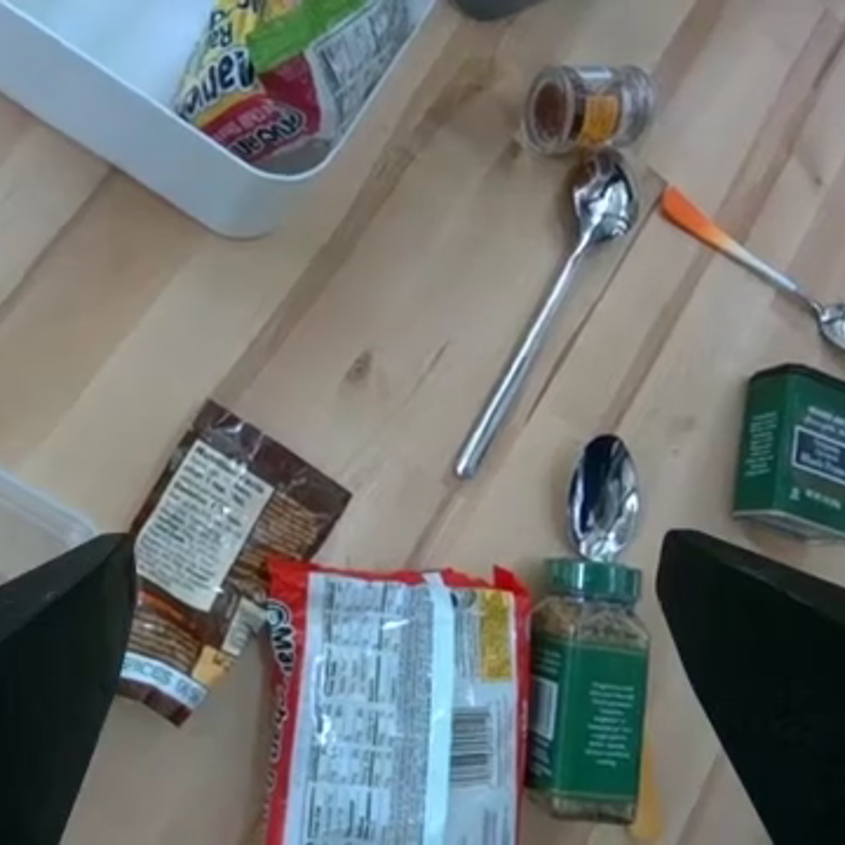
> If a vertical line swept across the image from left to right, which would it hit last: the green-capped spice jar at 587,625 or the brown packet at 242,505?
the green-capped spice jar
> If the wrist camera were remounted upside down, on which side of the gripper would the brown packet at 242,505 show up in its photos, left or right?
right
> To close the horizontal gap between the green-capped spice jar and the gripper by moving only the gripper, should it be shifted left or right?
right
